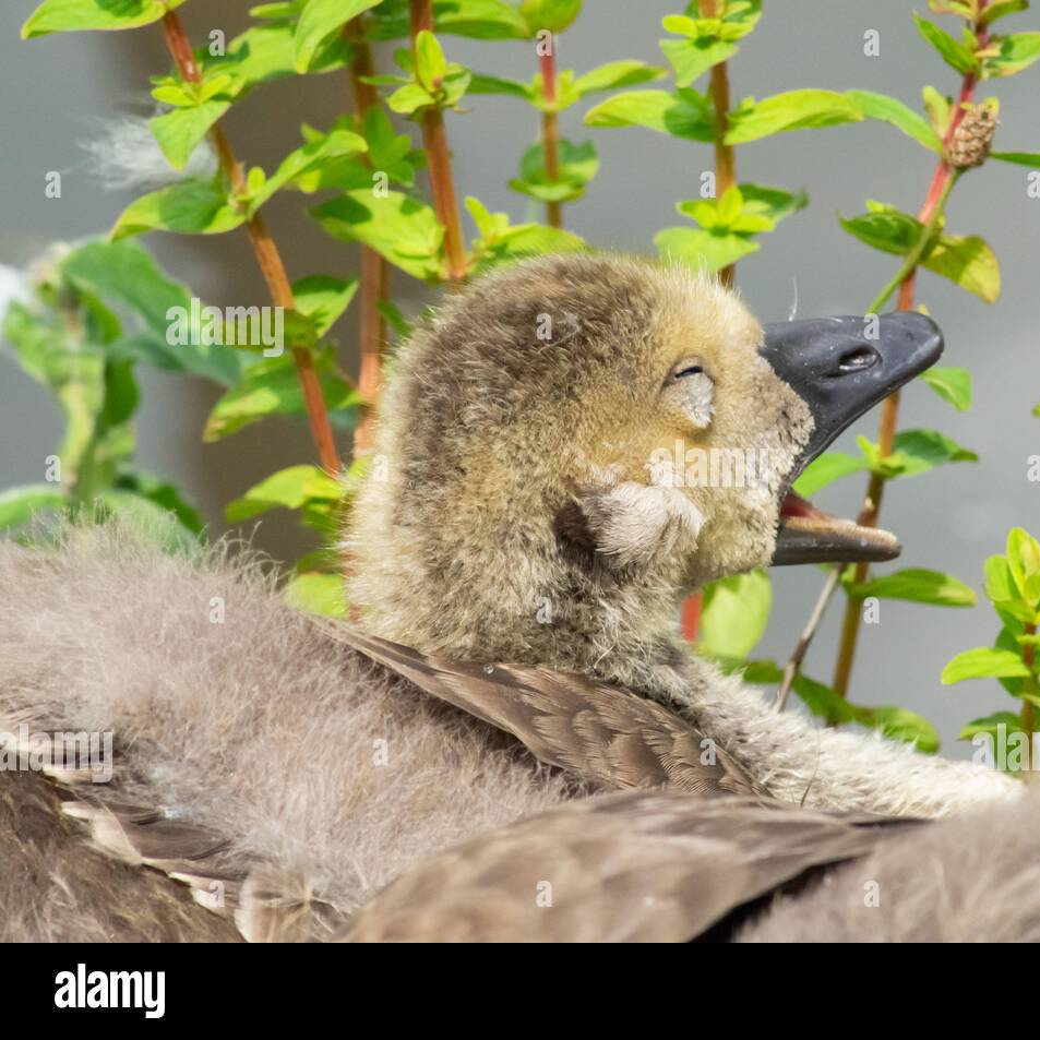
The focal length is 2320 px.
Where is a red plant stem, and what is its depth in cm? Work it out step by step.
Position in the image: (895, 401)
Endpoints: (838, 695), (987, 3)
Span in pixels = √((987 − 838)² + (695 − 3)²) = 708 px
Real span ≈ 12.9 cm
Depth = focal length × real span / span in pixels = 2320 × 12.9 / 708 = 42.3 cm
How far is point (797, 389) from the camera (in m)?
0.39
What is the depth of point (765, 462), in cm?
38.7
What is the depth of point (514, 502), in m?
0.36
